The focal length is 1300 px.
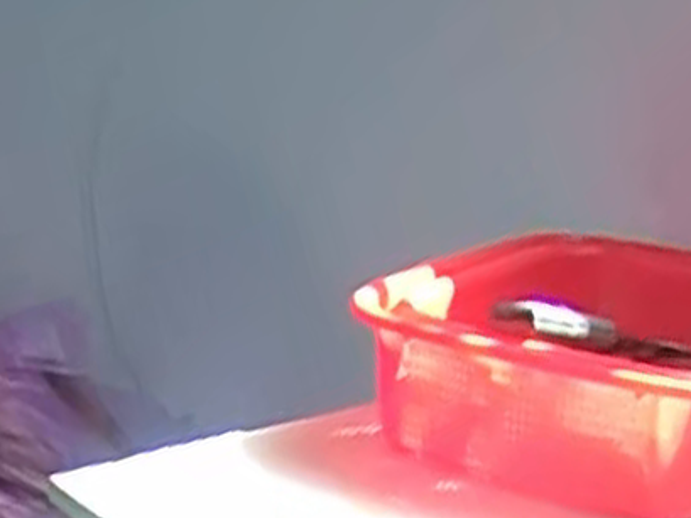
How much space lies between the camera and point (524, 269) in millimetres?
1052

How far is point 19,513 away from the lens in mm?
1369

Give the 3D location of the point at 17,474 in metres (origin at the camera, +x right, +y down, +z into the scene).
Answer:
(-0.356, 0.234, 1.390)

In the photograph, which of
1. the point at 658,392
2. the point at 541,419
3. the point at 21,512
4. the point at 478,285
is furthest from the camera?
the point at 21,512

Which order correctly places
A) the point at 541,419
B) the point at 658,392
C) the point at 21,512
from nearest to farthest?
the point at 658,392 < the point at 541,419 < the point at 21,512

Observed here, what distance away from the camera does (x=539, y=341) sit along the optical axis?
0.82m

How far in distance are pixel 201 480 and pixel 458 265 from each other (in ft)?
0.98

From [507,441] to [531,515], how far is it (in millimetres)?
66

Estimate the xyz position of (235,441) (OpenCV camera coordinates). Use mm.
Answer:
(-74, 123, 868)

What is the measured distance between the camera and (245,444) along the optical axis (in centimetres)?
88.3

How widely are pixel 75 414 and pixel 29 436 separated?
56 millimetres

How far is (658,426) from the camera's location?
0.79 m

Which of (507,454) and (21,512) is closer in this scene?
(507,454)

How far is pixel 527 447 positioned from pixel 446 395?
65mm

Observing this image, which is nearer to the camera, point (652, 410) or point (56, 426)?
point (652, 410)

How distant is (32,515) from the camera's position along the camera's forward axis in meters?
1.38

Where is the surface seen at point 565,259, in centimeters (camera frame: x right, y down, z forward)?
(17.9, 0.0, 107.7)

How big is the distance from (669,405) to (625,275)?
11.90 inches

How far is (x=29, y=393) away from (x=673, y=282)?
28.47 inches

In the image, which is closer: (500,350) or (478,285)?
(500,350)

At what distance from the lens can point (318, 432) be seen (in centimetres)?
90.9

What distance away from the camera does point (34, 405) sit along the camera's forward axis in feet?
4.65

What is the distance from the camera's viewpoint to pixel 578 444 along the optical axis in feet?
2.83
